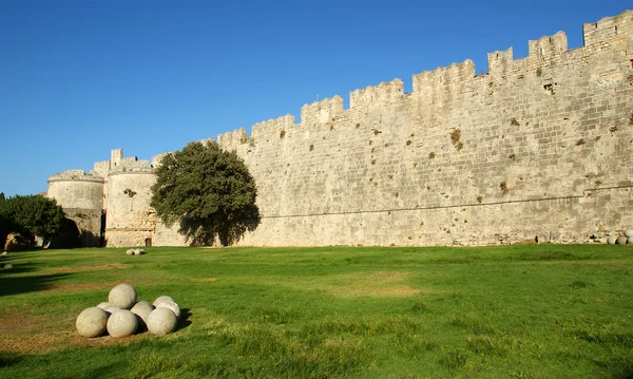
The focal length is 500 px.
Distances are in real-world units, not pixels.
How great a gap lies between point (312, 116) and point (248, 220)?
27.8ft

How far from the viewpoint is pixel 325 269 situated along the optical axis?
49.4 ft

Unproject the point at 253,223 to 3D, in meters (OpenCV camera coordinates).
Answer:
(-4.11, 2.21, 32.47)

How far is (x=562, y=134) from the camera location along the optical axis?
60.5 ft

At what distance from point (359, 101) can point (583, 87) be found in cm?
1136

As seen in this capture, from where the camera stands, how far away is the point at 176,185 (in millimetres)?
32938

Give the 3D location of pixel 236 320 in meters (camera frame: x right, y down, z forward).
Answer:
(-1.31, 2.15, 8.15)

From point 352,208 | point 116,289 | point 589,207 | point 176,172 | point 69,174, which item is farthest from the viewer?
point 69,174

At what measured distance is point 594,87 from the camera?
17.9 m

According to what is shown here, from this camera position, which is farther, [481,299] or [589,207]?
[589,207]

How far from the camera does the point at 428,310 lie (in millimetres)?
8125

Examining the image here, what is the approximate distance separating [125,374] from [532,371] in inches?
171

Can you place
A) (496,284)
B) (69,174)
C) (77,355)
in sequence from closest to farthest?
(77,355) < (496,284) < (69,174)

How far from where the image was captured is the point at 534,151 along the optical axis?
1916 cm

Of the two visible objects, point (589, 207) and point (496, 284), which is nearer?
point (496, 284)

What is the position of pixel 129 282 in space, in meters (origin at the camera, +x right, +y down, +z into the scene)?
(-5.05, 2.50, 13.37)

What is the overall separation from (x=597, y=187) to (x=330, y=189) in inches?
529

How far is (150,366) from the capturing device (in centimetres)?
558

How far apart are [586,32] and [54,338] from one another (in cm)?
1946

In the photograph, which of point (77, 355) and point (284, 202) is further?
point (284, 202)

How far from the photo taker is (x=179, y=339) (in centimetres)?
709

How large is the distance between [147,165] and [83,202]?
1028cm

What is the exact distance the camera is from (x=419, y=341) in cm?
629
